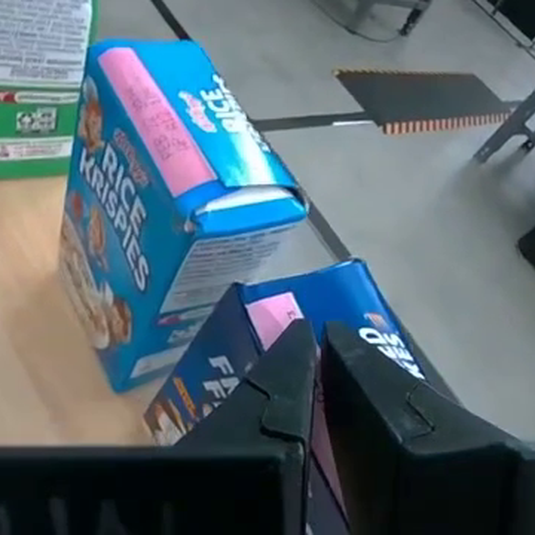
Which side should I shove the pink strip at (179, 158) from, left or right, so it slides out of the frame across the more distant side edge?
left

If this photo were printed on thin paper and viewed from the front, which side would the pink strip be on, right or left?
left

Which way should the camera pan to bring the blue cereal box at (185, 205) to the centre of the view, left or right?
left

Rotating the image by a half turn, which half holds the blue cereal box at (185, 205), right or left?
right

